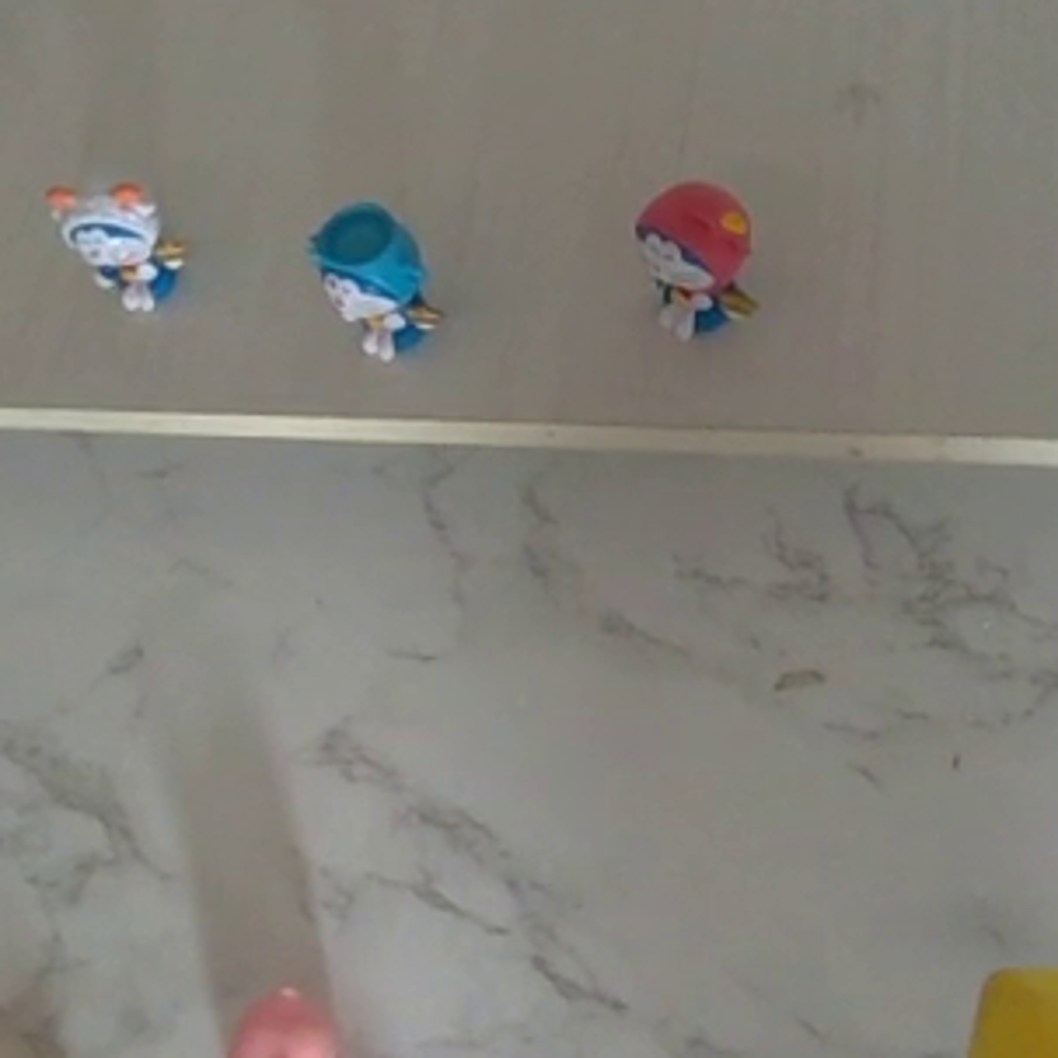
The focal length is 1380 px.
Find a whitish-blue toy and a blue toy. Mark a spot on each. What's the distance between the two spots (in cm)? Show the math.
Whitish-blue toy: pixel (120, 242), depth ≈ 42.2 cm
Blue toy: pixel (371, 277), depth ≈ 37.7 cm
Gap in the image plane ≈ 8.1 cm
Depth gap = 42.2 - 37.7 = 4.5 cm
Straight-line distance = sqrt(gap in the image plane^2 + depth gap^2) = sqrt(8.1^2 + 4.5^2) = 9.3 cm
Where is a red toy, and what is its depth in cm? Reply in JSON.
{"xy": [693, 256], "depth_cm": 35.1}
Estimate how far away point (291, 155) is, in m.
0.459
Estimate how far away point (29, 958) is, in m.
0.441
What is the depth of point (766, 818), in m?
0.390
